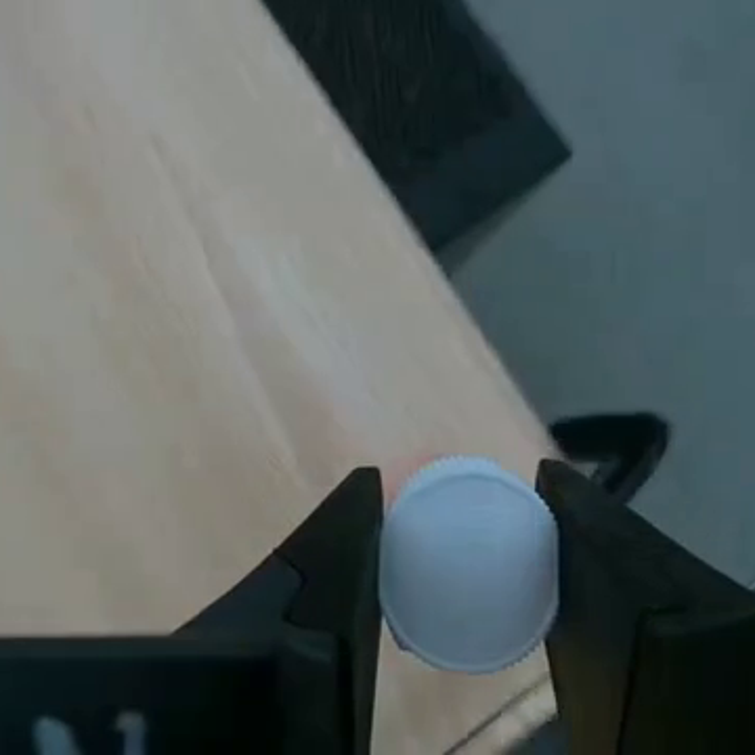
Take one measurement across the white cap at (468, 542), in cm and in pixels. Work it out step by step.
Physical size ≈ 2.7 cm
Edge pixels: (468, 458), (468, 672)
Size in pixels = 672 − 458 = 214 px
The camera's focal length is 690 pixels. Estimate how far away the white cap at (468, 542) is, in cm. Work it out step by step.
Distance = focal length × physical size ÷ size in pixels = 690 × 2.7 ÷ 214 = 8.7 cm
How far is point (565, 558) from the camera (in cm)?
7.4
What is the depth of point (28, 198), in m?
0.19
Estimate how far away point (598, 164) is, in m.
1.06
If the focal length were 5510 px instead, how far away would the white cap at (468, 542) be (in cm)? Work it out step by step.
Distance = focal length × physical size ÷ size in pixels = 5510 × 2.7 ÷ 214 = 69.5 cm
